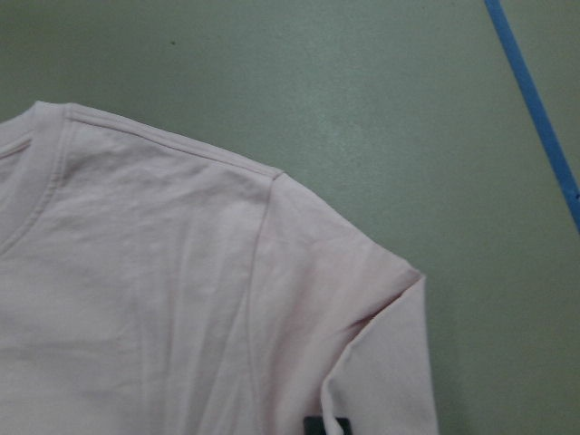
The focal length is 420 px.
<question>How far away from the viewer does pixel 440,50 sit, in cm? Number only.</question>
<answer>26.9</answer>
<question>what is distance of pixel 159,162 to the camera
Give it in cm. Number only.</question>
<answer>24.3</answer>
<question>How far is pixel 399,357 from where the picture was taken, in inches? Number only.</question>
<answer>7.6</answer>
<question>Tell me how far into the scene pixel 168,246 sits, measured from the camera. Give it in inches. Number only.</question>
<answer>8.9</answer>
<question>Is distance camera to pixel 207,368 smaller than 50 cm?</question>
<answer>Yes.</answer>
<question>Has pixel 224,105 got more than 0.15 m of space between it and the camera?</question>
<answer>Yes.</answer>
